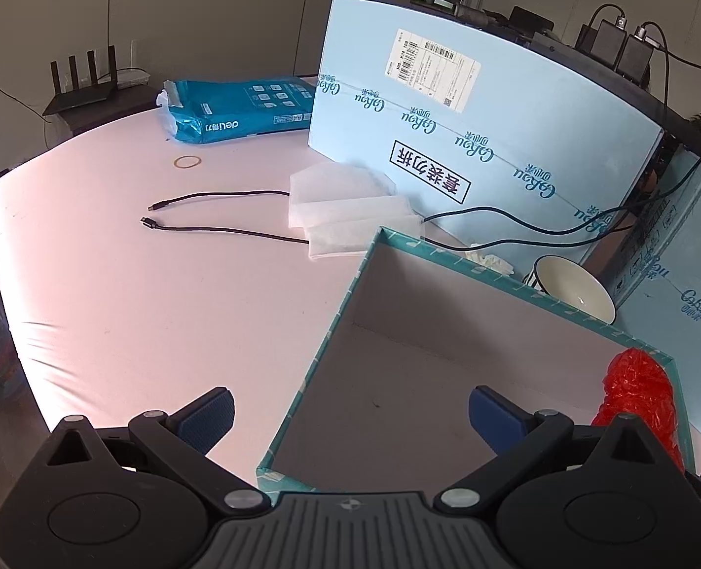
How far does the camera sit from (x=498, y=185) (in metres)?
0.411

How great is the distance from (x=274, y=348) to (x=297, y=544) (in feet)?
0.904

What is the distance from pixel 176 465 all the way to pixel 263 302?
28.7 centimetres

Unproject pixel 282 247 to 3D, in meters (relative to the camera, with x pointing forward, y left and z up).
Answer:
(0.409, 0.076, 0.042)

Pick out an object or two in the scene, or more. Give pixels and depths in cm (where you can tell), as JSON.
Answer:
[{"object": "rubber band", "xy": [188, 162]}, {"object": "blue paper pack", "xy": [239, 108], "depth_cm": 58.7}, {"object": "black cable", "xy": [214, 229]}]

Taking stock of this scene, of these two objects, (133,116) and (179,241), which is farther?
(133,116)

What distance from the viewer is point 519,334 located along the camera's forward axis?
0.287m

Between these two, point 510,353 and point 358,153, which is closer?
point 510,353

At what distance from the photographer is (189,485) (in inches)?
2.39

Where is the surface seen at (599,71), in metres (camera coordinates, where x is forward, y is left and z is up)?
(0.328, -0.311, 0.274)

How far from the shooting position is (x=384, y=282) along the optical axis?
0.302m

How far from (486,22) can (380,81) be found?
3.331m

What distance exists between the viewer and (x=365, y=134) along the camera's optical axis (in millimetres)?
516

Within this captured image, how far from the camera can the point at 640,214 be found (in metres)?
0.402

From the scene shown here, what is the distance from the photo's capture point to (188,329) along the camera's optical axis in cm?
31.0

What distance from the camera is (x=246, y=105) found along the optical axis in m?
0.599

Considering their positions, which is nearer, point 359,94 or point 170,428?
point 170,428

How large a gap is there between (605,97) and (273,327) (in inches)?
15.87
